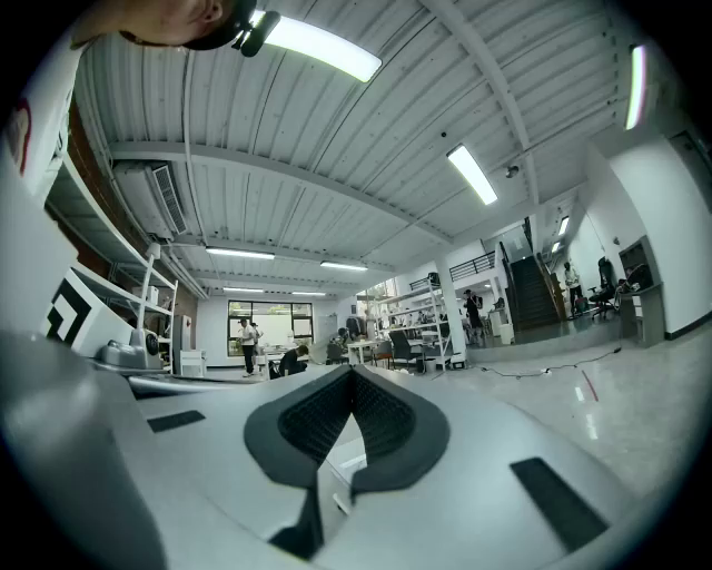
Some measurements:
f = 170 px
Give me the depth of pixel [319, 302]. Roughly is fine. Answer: 5.78 m
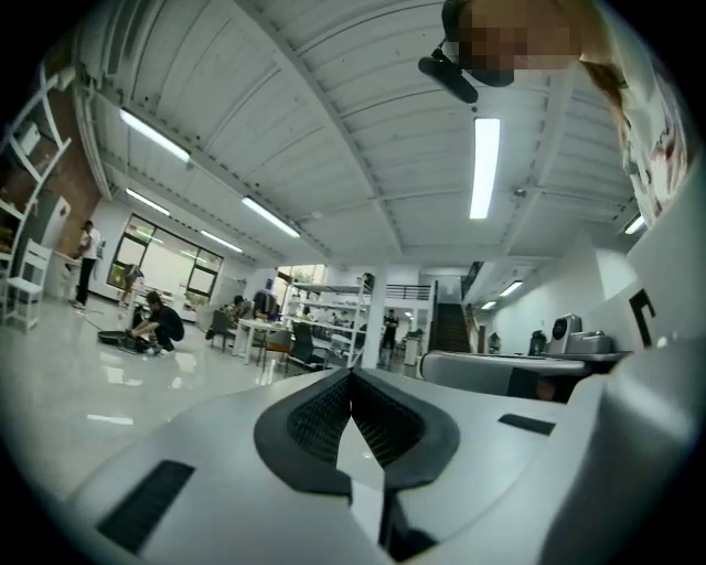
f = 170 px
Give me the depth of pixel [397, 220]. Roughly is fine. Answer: 2.73 m
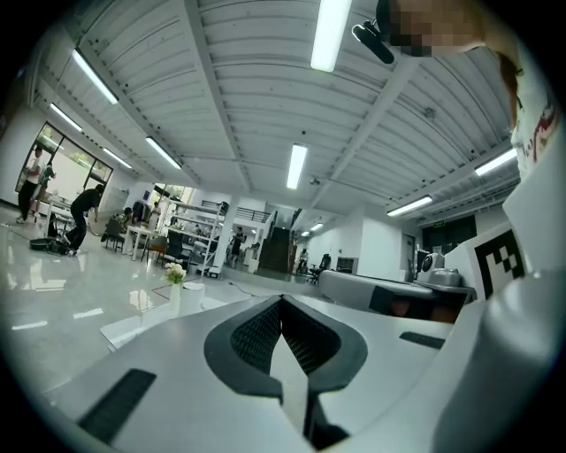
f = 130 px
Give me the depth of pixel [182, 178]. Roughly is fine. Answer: 4.13 m
